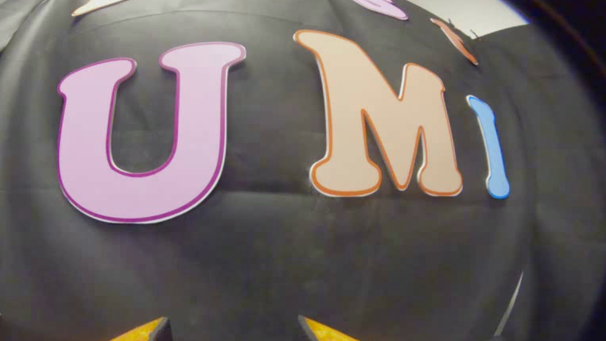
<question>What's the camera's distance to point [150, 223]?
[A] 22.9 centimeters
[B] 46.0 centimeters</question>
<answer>A</answer>
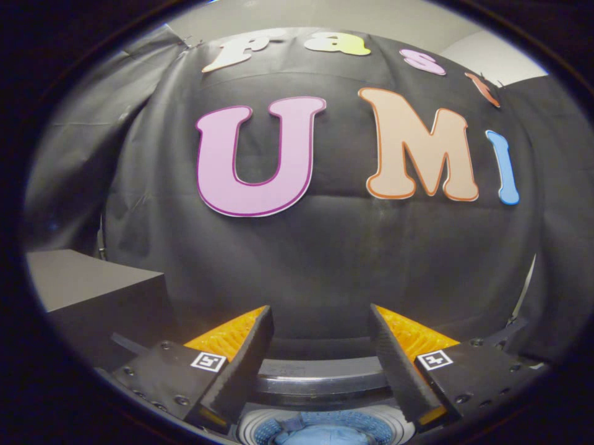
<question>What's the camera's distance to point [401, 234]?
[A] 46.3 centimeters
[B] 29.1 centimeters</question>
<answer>B</answer>
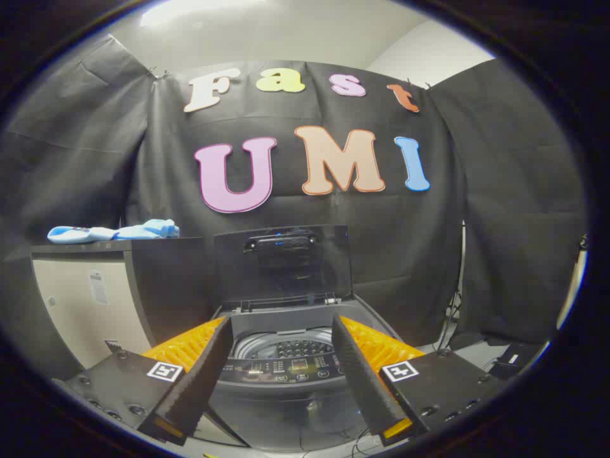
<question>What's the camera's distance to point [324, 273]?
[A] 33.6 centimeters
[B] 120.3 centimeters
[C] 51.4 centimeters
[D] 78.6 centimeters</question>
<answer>C</answer>
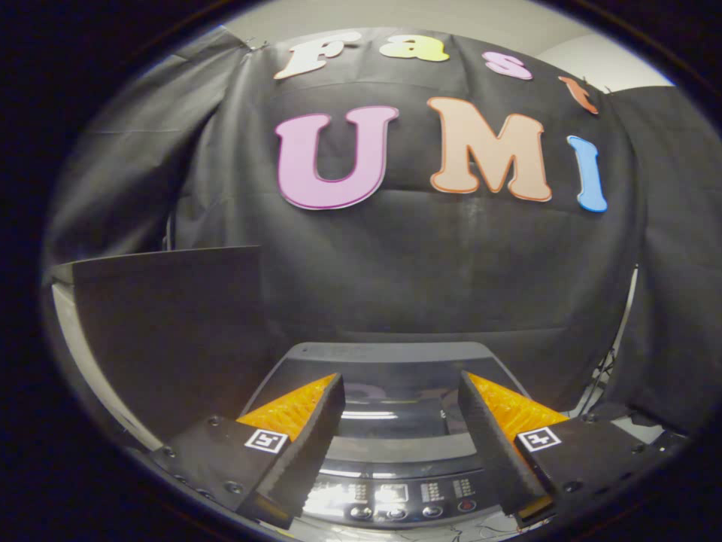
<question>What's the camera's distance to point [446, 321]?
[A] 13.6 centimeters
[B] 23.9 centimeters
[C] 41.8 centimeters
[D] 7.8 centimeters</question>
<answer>C</answer>
